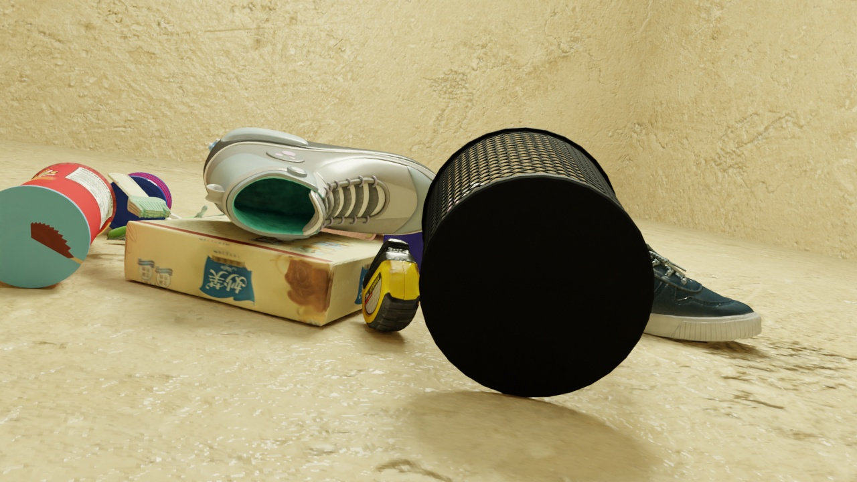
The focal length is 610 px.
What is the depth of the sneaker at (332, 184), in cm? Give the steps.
Edges: (204, 170), (422, 214)
Real span across the line of sight: about 21.1 cm
Span in the image = sqrt((422 - 204)^2 + (214 - 170)^2) = 222 px
Distance = focal length * real span / span in the image = 610 * 21.1 / 222 = 58.0 cm
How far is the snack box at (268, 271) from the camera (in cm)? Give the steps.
Edges: (125, 248), (361, 284)
Real span across the line of sight: about 22.5 cm
Span in the image = sqrt((361 - 125)^2 + (284 - 248)^2) = 239 px
Distance = focal length * real span / span in the image = 610 * 22.5 / 239 = 57.4 cm
